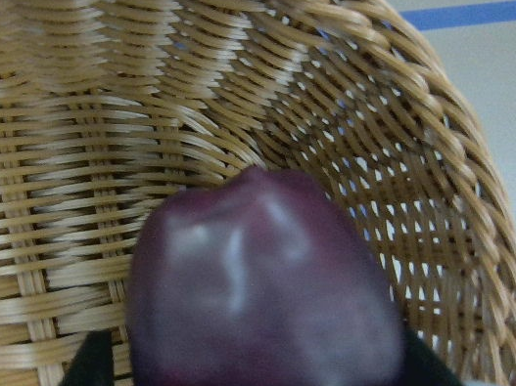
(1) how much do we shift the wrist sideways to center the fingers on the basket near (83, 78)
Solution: left 5.9 centimetres
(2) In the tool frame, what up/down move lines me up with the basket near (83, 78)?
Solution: up 9.4 centimetres
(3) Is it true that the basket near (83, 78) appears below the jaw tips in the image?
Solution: no
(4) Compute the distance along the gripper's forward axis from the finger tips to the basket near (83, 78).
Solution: about 1.5 centimetres
